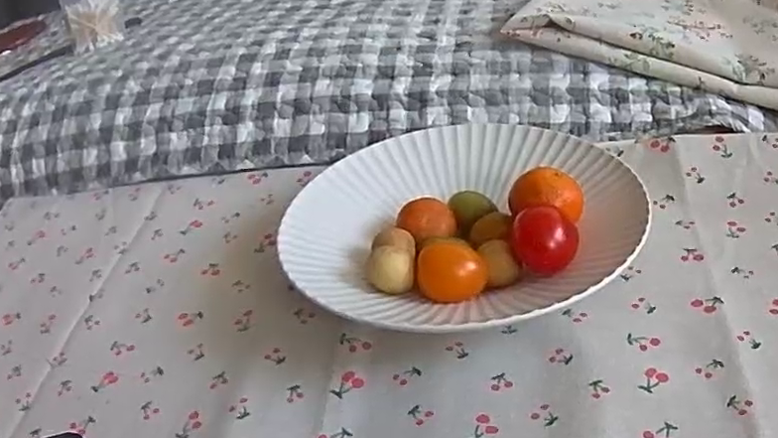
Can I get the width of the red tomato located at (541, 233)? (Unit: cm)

about 3.7 cm

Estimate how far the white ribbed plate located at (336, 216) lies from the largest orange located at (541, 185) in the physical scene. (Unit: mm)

about 130 mm

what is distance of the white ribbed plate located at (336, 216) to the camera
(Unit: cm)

about 45.2 cm

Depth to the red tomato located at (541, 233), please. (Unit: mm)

about 391 mm

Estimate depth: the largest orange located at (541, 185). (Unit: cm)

about 41.7 cm

